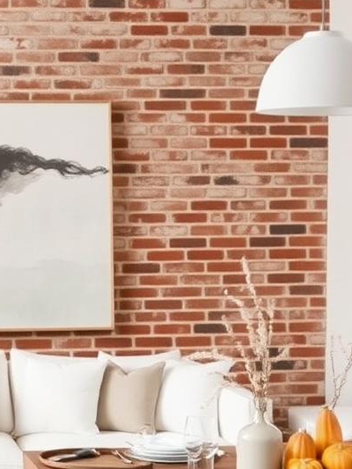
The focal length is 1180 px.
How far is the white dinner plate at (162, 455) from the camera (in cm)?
370.7
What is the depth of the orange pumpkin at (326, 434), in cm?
346.7
